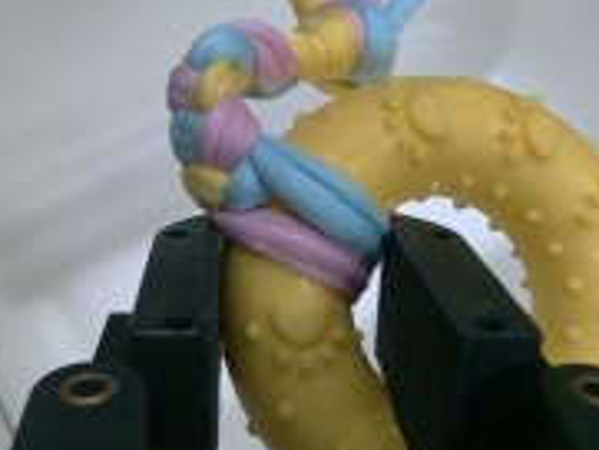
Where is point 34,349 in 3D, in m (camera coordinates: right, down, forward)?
(-0.096, 0.045, 0.251)

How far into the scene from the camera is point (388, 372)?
93 mm

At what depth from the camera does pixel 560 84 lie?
0.315 m

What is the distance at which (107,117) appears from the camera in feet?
0.862

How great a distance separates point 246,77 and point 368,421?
0.045m

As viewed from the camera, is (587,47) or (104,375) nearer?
(104,375)

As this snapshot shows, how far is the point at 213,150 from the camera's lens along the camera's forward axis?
0.085 metres

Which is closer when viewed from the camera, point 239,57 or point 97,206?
point 239,57

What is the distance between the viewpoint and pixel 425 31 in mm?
337

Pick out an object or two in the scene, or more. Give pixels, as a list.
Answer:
- yellow ring toy (302, 382)

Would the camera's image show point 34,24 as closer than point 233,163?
No

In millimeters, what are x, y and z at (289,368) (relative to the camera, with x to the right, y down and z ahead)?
(-1, 17, 87)

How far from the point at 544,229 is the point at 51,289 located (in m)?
0.207

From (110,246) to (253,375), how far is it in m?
0.195

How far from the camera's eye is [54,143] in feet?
0.824

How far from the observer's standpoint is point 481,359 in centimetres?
7.3

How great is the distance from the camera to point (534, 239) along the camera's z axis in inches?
3.76

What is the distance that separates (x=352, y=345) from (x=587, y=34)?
9.75 inches
